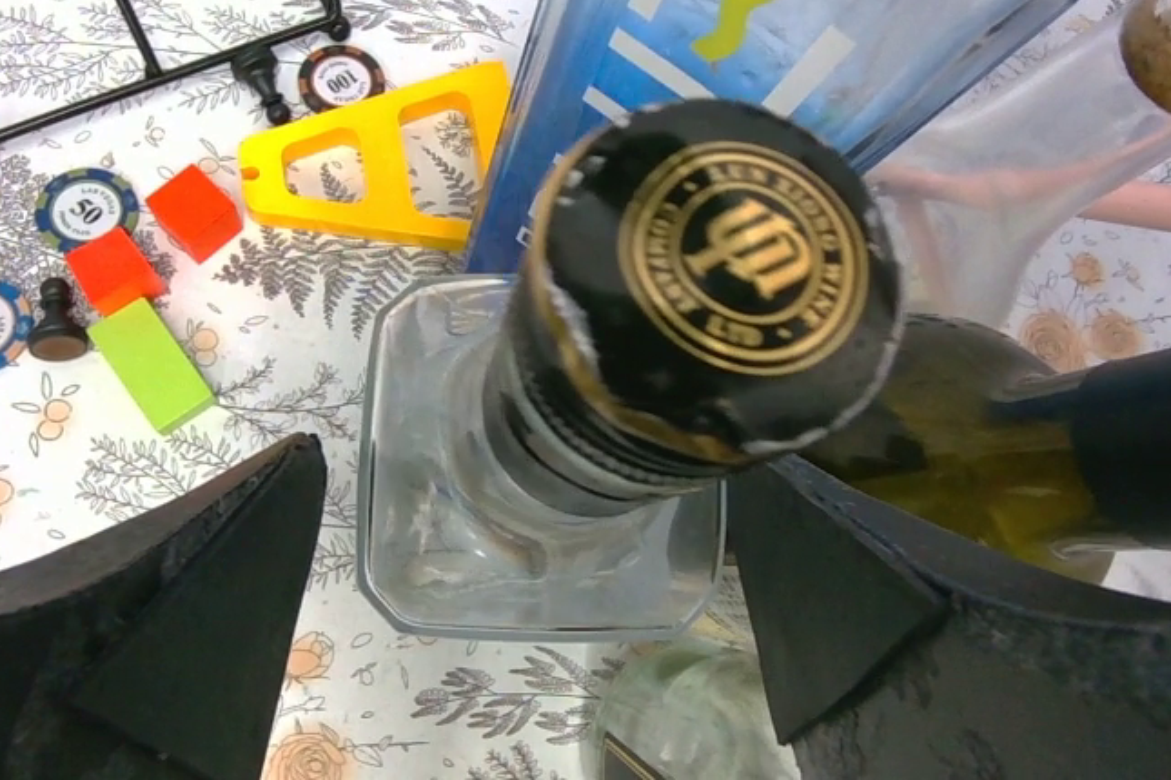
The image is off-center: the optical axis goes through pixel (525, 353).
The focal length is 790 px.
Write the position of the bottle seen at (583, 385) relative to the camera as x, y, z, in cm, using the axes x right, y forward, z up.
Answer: 0.5, 6.9, -0.3
